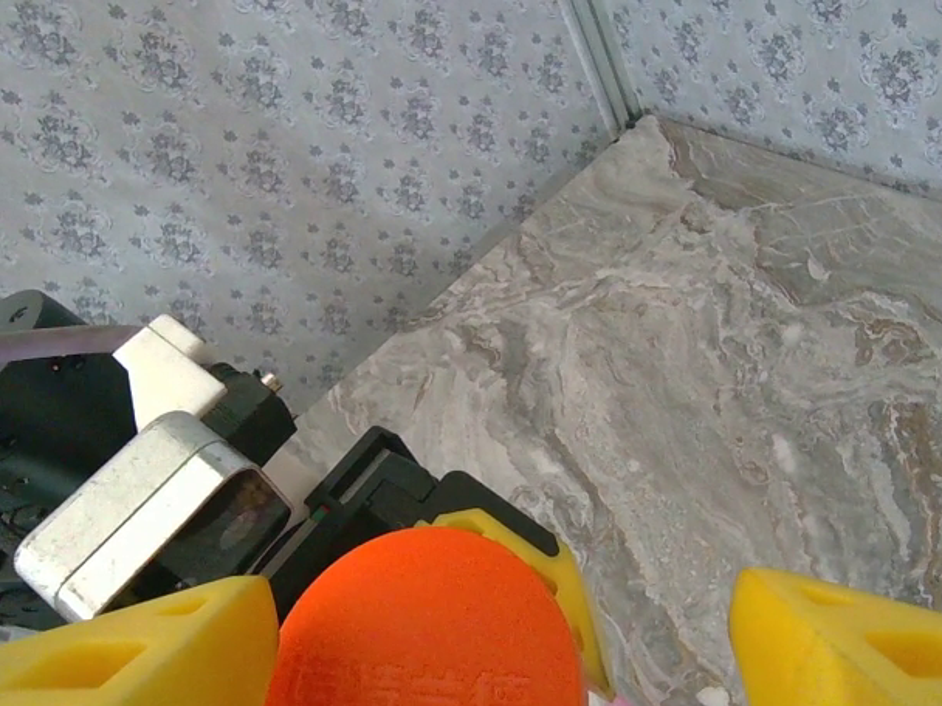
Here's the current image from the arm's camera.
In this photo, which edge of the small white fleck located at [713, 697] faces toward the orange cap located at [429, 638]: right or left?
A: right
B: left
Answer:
B
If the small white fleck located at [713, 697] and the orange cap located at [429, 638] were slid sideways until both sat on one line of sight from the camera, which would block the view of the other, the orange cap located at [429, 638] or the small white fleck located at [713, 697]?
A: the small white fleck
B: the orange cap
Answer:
B
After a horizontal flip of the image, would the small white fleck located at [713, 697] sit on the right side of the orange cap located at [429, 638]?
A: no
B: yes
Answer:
A
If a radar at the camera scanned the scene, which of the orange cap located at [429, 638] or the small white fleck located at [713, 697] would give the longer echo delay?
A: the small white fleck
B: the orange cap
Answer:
A
